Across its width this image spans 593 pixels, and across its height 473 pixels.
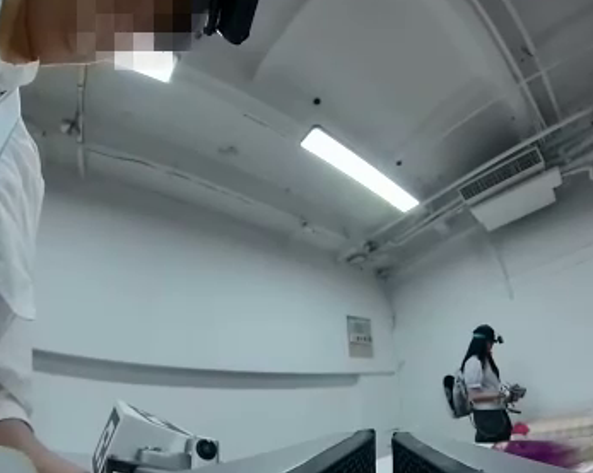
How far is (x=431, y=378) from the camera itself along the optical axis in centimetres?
256.0

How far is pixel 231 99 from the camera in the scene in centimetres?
204.5

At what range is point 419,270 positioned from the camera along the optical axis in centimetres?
332.6

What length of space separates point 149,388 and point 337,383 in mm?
1908

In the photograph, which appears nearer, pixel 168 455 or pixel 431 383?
pixel 168 455

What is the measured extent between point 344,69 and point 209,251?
2.01m

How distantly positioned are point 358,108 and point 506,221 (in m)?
1.96

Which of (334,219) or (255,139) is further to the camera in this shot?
(334,219)

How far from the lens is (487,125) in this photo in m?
2.08

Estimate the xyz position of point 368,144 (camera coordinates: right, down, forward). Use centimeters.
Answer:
(65.5, -92.6, 250.4)

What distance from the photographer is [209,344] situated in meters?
2.23

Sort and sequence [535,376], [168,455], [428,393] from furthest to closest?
1. [428,393]
2. [535,376]
3. [168,455]

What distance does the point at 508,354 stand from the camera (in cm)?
189.2

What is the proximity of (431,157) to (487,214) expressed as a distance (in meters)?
0.84

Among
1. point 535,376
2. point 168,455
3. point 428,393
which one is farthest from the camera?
point 428,393

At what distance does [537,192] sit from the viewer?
186.5cm

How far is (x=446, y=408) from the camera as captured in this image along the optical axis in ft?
7.30

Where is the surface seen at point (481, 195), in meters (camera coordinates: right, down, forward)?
(1.730, -0.496, 2.131)

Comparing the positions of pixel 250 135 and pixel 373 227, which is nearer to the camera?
pixel 250 135

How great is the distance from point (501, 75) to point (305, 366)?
3356 mm

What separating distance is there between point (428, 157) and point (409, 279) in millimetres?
1752

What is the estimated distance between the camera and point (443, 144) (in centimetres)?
235.4

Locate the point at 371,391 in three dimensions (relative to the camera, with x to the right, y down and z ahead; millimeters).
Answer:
(855, 1917, 2719)
